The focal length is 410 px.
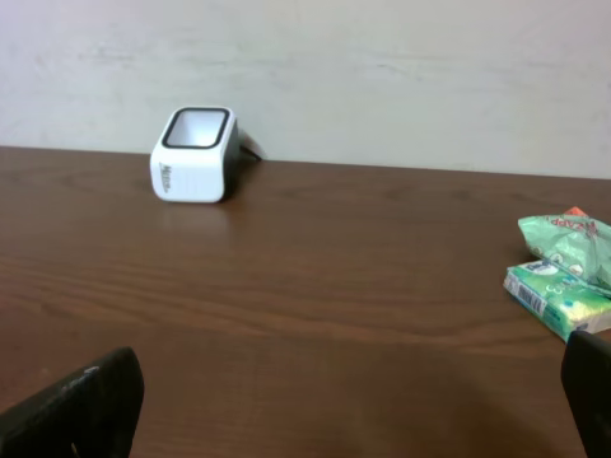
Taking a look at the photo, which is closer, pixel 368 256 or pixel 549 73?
pixel 368 256

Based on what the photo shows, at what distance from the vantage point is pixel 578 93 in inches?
19.82

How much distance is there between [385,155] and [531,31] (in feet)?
0.79

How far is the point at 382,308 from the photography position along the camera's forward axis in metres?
0.35

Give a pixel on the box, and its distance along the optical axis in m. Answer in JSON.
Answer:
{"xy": [560, 297], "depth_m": 0.313}

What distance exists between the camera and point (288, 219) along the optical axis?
0.49 m

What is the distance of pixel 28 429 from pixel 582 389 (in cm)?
10.1

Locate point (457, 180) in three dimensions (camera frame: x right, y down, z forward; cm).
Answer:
(21.3, -6.9, 56.1)

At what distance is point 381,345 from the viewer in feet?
1.04

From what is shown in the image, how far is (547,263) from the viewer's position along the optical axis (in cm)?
34.2

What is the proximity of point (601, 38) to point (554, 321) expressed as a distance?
0.38m

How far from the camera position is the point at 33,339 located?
13.45 inches

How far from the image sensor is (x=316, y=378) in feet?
0.97

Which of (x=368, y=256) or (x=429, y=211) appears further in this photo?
(x=429, y=211)

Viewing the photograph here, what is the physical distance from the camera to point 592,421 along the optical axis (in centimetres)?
7.9

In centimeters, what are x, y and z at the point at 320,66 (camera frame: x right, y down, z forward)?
(2.0, -21.7, 55.1)

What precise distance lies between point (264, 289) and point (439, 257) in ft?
0.58

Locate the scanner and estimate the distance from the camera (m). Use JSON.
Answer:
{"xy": [195, 155], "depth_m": 0.496}

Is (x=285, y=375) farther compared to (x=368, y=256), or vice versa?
(x=368, y=256)
